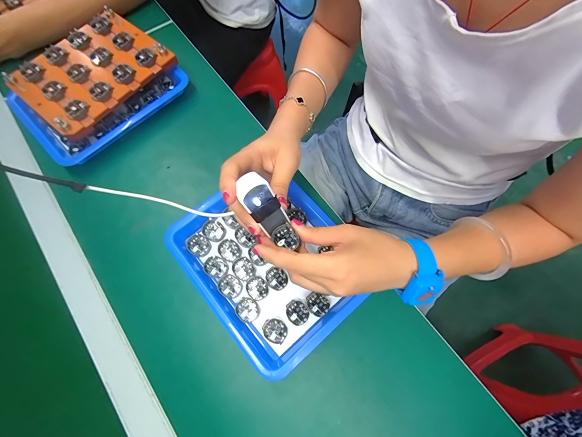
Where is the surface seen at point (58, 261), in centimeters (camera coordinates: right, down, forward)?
(-29.9, 5.5, 36.1)

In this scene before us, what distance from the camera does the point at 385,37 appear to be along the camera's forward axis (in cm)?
24.9

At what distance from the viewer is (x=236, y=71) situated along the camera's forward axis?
741 millimetres

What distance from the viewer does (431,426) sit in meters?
0.311

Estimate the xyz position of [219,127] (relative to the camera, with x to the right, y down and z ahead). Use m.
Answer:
(-0.108, -0.136, 0.422)

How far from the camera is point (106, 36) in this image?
1.380 feet

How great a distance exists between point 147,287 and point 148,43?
353 millimetres

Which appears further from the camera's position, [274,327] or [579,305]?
[579,305]

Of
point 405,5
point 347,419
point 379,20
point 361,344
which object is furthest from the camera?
point 361,344

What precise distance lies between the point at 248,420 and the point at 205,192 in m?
0.279

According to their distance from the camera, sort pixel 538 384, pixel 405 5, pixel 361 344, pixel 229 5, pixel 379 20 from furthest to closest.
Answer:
pixel 538 384, pixel 229 5, pixel 361 344, pixel 379 20, pixel 405 5

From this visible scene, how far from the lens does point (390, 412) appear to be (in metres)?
0.313

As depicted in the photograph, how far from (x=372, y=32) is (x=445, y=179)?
214 mm

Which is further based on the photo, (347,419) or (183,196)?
(183,196)

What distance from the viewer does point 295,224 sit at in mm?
274

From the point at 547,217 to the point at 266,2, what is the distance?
71.3cm

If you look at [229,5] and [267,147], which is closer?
[267,147]

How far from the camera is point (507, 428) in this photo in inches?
12.22

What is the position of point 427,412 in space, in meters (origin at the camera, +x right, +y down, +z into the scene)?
(0.155, 0.220, 0.319)

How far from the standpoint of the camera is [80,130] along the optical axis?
1.207 ft

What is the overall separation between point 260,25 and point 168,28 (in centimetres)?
27.5

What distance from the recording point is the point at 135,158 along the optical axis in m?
0.406

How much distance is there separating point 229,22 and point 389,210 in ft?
1.883
